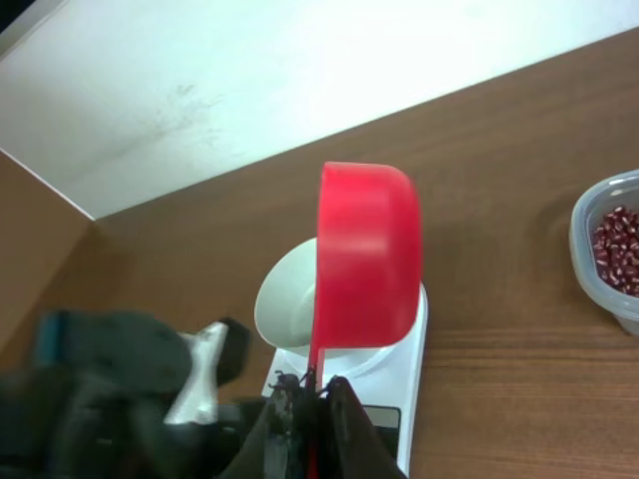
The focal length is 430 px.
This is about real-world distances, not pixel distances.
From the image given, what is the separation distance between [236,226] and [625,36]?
572 millimetres

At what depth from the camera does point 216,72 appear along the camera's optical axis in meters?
0.679

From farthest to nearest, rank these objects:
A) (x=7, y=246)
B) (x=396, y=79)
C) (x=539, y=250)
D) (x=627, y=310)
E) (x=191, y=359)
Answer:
(x=7, y=246) > (x=396, y=79) > (x=539, y=250) > (x=627, y=310) > (x=191, y=359)

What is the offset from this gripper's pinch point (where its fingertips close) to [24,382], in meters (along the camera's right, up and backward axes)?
(-0.118, -0.023, -0.077)

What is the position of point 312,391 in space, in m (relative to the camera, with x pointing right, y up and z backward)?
(-0.001, -0.030, -0.085)

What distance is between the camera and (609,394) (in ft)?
0.951

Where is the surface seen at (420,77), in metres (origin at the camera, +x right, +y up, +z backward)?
(0.143, 0.230, -0.613)

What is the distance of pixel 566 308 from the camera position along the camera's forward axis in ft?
1.120

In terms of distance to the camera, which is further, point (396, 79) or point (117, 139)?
point (117, 139)

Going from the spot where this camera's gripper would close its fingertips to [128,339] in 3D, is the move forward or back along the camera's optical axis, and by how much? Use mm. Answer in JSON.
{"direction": "forward", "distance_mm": 106}

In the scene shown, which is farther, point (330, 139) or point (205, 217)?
point (205, 217)

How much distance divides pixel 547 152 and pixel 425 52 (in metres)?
0.228

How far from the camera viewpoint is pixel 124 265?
0.815 meters

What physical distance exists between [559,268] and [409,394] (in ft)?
0.550

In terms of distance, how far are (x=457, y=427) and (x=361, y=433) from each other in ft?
0.991

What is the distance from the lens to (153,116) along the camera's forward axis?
77.8 centimetres

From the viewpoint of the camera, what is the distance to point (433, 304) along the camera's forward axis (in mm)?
409

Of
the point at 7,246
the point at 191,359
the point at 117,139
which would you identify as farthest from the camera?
the point at 7,246

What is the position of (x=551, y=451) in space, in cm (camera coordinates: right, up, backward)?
(15.6, -14.2, -28.7)

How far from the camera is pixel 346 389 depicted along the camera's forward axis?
8.4 centimetres

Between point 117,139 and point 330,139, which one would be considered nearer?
point 330,139

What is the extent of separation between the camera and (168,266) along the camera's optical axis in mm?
721

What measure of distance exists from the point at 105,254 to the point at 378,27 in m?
0.688

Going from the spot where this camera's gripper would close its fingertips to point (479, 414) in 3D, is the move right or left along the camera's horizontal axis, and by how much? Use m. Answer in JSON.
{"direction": "right", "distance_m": 0.121}

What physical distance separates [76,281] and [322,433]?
37.65 inches

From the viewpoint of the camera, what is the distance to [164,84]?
0.719 metres

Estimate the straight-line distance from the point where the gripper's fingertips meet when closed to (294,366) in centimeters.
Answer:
32.7
